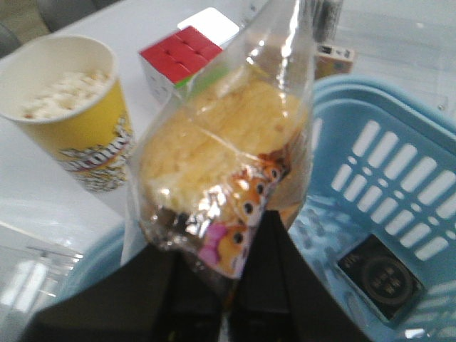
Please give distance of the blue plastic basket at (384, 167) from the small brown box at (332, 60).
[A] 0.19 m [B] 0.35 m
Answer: [A] 0.19 m
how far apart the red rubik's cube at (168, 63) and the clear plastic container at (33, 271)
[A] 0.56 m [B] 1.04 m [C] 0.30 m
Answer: [C] 0.30 m
